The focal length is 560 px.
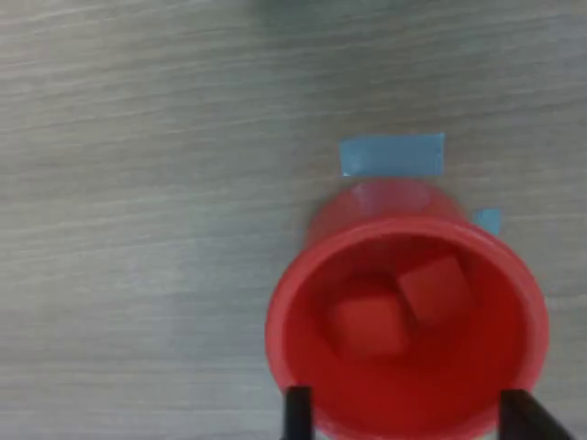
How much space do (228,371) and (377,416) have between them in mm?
100

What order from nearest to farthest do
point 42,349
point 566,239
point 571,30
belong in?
point 571,30 < point 566,239 < point 42,349

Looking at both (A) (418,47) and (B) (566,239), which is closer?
(A) (418,47)

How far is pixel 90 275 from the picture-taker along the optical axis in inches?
10.96

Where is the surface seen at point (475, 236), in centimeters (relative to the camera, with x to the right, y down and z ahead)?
(5.7, 0.5, 17.5)

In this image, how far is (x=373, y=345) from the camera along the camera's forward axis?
25.8 cm

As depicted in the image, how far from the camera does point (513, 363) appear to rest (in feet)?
0.669

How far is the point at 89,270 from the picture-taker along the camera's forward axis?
277mm

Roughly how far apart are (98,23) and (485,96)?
16.2 cm

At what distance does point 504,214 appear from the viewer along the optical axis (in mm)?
250

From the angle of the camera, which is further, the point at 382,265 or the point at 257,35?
the point at 382,265

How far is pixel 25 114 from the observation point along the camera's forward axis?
0.823ft

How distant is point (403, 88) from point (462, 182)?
49 millimetres

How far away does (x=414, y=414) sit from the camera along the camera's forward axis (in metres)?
0.219

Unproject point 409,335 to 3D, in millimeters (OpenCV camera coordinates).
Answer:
(54, 53, 262)

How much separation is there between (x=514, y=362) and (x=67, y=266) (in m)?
0.206

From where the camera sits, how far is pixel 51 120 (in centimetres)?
25.1

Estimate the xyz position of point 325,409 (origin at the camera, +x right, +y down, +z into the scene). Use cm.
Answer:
(1.2, 6.9, 20.8)

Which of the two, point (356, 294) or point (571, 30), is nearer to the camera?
point (571, 30)

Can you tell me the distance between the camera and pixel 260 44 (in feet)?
0.760

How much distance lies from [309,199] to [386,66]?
66 millimetres

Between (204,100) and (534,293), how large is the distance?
151mm

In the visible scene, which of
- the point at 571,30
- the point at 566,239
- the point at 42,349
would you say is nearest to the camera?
the point at 571,30
